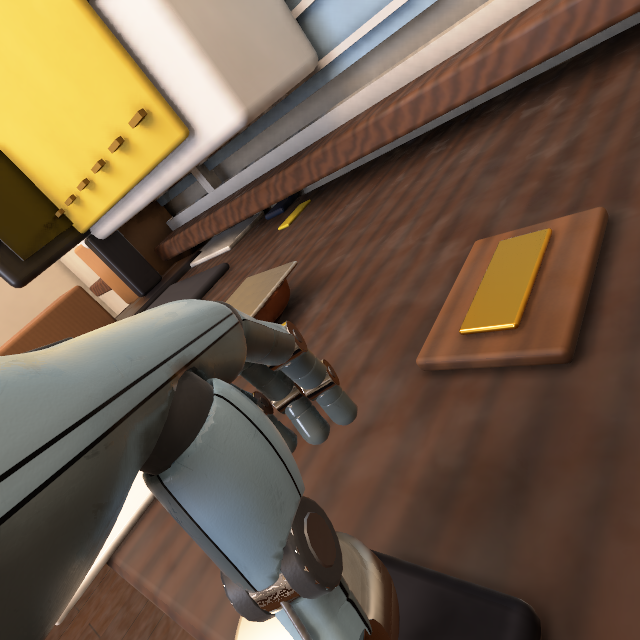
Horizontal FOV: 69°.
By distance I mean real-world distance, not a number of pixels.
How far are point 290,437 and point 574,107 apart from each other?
48.5 centimetres

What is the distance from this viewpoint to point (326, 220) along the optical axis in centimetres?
77.4

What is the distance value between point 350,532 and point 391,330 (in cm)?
17.6

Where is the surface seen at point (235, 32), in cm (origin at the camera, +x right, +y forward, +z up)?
(-12.2, 67.2, 41.5)

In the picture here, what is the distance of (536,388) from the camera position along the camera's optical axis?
0.830ft

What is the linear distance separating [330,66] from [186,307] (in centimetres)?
80.0

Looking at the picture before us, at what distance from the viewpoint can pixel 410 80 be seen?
725 millimetres

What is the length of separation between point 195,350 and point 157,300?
40.59 inches

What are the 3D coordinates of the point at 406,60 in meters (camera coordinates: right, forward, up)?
(0.131, 0.707, 0.394)

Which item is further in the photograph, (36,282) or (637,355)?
(36,282)

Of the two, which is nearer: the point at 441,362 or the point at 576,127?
the point at 441,362

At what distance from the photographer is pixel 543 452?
222 mm

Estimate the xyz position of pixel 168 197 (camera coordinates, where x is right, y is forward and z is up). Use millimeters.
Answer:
(-429, 1316, 347)

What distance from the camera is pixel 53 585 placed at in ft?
0.200

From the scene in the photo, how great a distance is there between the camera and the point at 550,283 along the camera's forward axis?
0.956ft

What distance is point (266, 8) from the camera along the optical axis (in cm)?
71.8

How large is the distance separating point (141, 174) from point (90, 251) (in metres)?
0.558

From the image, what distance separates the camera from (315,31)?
772 millimetres

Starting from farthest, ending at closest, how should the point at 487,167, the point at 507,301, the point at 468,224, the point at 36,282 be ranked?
1. the point at 36,282
2. the point at 487,167
3. the point at 468,224
4. the point at 507,301

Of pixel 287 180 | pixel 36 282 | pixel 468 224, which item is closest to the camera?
pixel 468 224

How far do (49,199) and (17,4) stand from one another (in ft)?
1.564

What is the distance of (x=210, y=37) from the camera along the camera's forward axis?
64.2 cm

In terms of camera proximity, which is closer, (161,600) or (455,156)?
(161,600)
